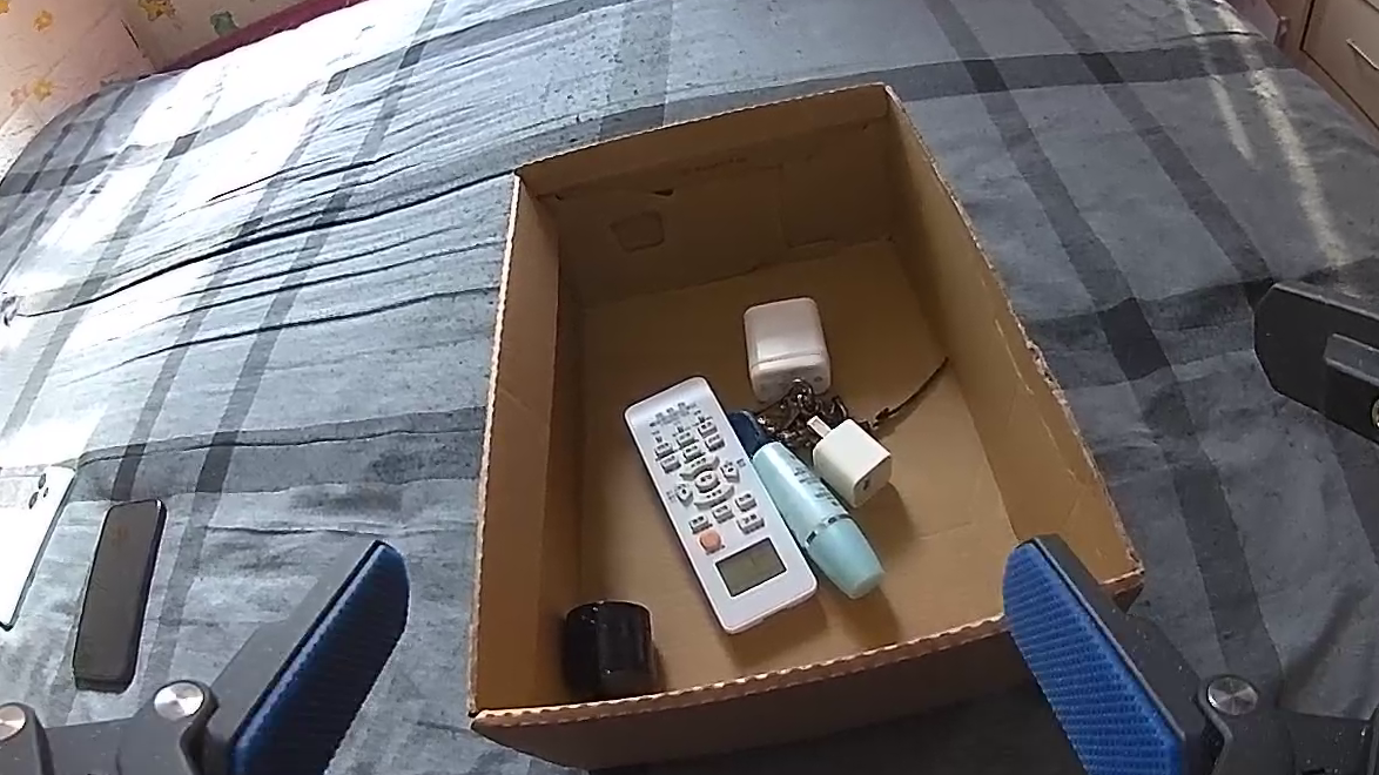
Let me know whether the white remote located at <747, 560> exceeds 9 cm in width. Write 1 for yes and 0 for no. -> 0
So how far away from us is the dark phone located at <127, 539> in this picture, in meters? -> 0.402 m from the camera.
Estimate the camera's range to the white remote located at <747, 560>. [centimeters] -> The depth is 32.2 cm.
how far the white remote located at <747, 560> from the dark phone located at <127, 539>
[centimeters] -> Close to 46.0 cm.
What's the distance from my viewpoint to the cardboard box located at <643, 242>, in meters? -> About 0.441 m from the camera.
